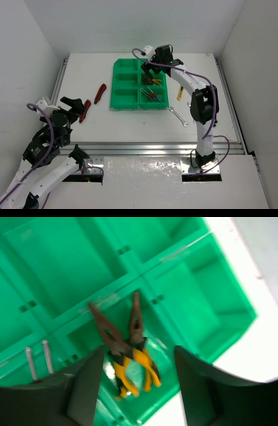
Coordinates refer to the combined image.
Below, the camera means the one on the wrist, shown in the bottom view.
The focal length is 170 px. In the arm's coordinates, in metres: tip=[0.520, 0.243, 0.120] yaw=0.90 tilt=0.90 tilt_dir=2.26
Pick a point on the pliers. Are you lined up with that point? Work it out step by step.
Pliers: pixel (130, 356)
Spot straight below the gripper: (126, 343)
Offset right in the picture ≈ 0.006 m
Offset up in the picture ≈ -0.017 m
Picture right, in the arm's axes = (cos(yaw), sin(yaw)) = (cos(0.90), sin(0.90)) = (0.622, 0.783)
Picture up, in the arm's axes = (-sin(yaw), cos(yaw)) = (-0.783, 0.622)
Move = offset right × picture right + offset up × picture up = 0.006 × (0.622, 0.783) + (-0.017) × (-0.783, 0.622) = (0.017, -0.006) m
Target = tip + move = (0.520, 0.243) + (0.017, -0.006) = (0.537, 0.237) m
Length of the move = √(0.017² + (-0.006)²) = 0.018 m
Lined up (within 0.02 m)? 0.018 < 0.02, so yes
